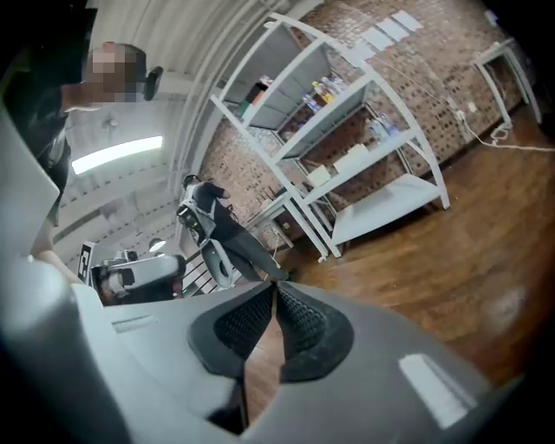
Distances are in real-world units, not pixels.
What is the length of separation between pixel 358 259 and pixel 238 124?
57.34 inches

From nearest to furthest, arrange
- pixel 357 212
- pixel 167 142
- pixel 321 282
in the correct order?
pixel 321 282
pixel 357 212
pixel 167 142

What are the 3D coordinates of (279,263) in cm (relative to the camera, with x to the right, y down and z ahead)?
(5.0, 64.9, 184.7)

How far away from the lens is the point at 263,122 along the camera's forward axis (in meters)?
1.088

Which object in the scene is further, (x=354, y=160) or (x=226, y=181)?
(x=226, y=181)

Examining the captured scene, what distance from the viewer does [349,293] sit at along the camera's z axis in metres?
0.684

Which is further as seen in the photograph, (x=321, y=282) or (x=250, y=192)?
(x=250, y=192)

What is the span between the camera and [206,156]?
219.4cm

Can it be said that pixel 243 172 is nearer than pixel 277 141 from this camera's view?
No

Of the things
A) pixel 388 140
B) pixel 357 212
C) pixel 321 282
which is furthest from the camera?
pixel 357 212

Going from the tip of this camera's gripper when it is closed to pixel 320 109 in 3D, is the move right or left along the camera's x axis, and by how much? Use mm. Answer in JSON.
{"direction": "right", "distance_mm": 309}

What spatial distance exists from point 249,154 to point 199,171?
4.834ft

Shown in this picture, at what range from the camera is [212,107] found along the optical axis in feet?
5.447

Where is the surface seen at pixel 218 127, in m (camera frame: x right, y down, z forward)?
(-0.932, -1.480, 1.785)

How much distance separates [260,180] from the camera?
1.871 metres

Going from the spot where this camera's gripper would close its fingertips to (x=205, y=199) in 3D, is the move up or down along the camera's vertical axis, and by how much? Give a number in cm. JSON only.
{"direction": "up", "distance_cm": 21.7}

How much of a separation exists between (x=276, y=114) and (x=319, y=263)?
1508 mm

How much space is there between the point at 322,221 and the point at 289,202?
68.7 centimetres

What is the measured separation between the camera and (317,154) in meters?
1.335

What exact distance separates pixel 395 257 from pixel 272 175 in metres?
1.593

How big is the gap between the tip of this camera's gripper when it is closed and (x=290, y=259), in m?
1.695

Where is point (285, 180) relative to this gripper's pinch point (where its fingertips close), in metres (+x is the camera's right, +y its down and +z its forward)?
(0.082, -0.352, 0.901)

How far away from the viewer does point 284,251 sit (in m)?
2.144

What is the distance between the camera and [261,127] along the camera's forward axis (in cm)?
113.9

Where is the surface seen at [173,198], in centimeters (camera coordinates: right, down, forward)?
(-315.3, -62.6, 337.6)

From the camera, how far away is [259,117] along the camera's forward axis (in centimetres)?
96.9

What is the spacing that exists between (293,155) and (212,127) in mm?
1630
